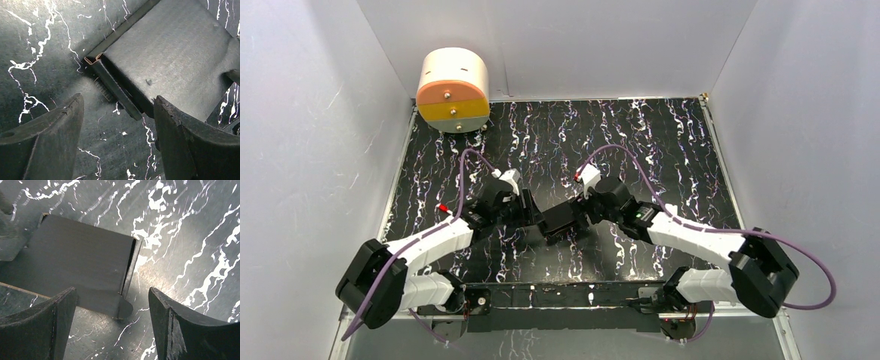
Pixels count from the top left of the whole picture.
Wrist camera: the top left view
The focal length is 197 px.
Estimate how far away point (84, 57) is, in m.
0.182
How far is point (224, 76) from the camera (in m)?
0.203
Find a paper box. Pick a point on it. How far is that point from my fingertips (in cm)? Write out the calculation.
Where the fingertips would meet: at (117, 96), depth ≈ 14.9 cm
Paper box: at (172, 53), depth ≈ 18.5 cm
Forward = object depth - fingertip depth = 18.5 - 14.9 = 3.6 cm
Right of the fingertips ≈ 5.1 cm
Down from the fingertips ≈ -3.6 cm
Distance = √(forward² + right² + down²) = √(3.6² + 5.1² + (-3.6)²) = 7.2 cm
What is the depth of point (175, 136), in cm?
8.8
